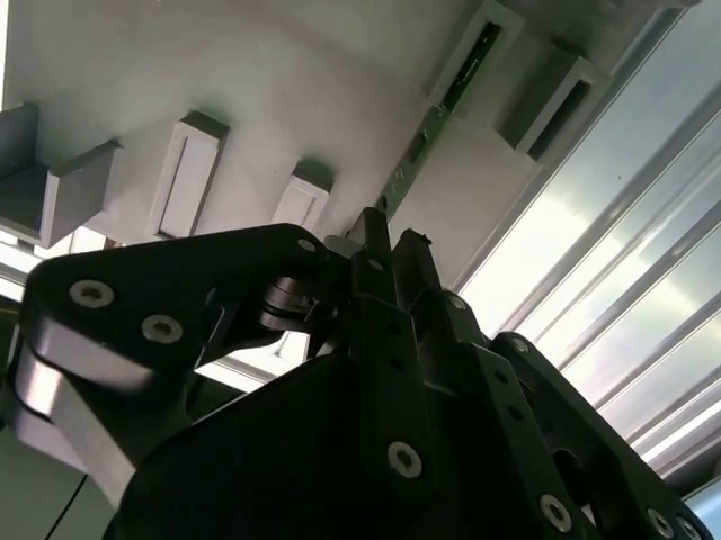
What's the as-the-crow-flies distance from the point at 615,258 to the plate at 282,79 (cm)?

17.2 centimetres.

Judging from the image, how far is the ram at 443,106 from the point at 612,378 (cm)?

19.1 centimetres.

Which is farther out, the plate at 282,79 or the point at 461,294?

The point at 461,294.

